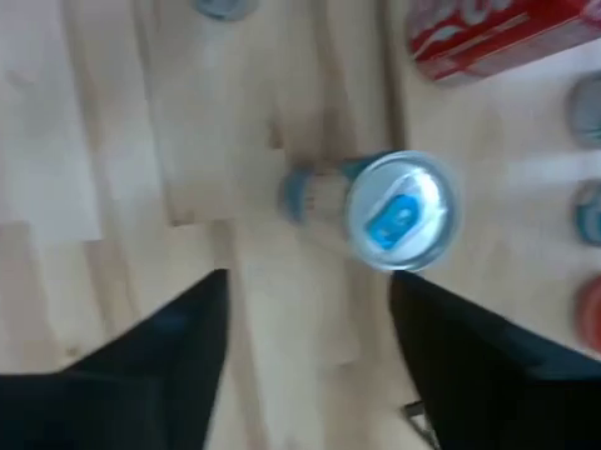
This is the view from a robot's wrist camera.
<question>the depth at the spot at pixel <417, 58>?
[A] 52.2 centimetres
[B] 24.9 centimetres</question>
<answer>[B] 24.9 centimetres</answer>
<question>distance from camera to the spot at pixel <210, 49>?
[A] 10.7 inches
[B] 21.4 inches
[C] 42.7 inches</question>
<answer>[A] 10.7 inches</answer>
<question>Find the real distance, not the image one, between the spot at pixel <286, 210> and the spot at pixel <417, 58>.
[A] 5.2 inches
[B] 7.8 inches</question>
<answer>[A] 5.2 inches</answer>
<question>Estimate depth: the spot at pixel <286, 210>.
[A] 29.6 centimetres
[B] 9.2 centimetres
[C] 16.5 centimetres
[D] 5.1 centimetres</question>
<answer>[A] 29.6 centimetres</answer>
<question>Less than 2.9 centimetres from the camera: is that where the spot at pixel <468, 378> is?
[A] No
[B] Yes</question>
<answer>[A] No</answer>
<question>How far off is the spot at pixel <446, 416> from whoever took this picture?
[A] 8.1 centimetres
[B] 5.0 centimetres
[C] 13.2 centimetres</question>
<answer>[A] 8.1 centimetres</answer>
